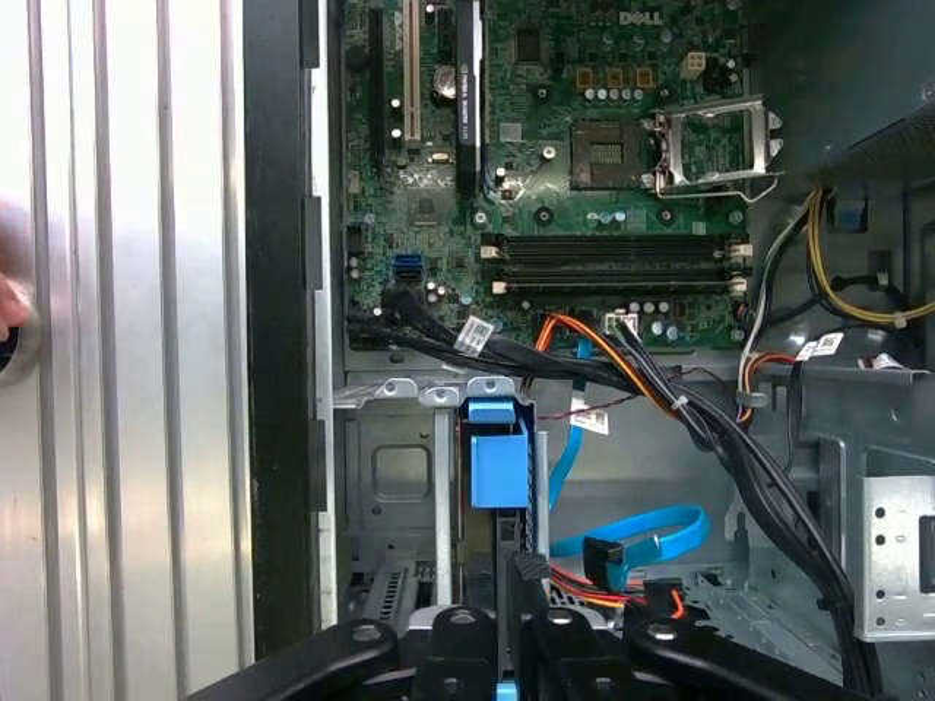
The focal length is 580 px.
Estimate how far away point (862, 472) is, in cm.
25.5
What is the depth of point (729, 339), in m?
0.354
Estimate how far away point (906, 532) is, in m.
0.210
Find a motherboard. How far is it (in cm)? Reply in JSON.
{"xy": [507, 193], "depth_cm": 34.9}
